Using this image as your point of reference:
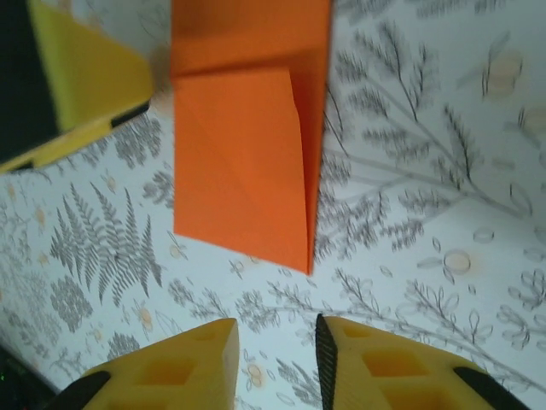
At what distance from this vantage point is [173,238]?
0.212 m

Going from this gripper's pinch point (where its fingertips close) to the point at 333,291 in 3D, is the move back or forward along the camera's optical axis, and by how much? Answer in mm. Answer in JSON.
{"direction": "forward", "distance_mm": 65}

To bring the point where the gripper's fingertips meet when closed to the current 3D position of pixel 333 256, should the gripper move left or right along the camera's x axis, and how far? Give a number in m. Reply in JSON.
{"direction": "right", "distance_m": 0.026}

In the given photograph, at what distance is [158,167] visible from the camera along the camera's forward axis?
0.208 meters

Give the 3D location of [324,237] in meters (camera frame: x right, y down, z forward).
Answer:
(0.023, 0.015, 0.155)

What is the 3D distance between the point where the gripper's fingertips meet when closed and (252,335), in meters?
0.106

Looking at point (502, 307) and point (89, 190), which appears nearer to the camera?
point (502, 307)

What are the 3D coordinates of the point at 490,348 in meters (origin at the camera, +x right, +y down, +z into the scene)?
(0.082, 0.055, 0.126)

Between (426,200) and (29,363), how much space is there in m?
0.478

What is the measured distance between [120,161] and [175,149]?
5.6 cm

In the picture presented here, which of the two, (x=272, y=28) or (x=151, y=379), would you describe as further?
(x=272, y=28)

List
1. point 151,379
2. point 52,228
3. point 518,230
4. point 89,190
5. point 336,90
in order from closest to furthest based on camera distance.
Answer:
point 151,379 < point 518,230 < point 336,90 < point 89,190 < point 52,228

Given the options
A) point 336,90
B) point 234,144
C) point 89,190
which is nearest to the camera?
point 336,90

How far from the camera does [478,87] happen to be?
0.374 ft

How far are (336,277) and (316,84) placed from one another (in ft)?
0.285

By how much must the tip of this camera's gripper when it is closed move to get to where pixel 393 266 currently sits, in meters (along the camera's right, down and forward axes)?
(0.049, -0.009, 0.047)

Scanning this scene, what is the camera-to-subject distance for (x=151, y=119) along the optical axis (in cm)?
20.4

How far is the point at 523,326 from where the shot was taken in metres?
0.119

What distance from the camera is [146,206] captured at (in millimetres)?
221

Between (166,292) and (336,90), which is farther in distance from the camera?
(166,292)

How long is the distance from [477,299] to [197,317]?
158 millimetres

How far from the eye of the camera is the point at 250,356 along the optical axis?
0.638 ft

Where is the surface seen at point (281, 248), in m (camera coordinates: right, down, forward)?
(0.003, 0.022, 0.169)

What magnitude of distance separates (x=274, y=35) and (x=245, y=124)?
0.140ft

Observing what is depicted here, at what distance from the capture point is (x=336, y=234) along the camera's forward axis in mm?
152

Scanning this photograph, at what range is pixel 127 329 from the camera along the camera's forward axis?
0.261m

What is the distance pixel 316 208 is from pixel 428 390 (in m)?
0.102
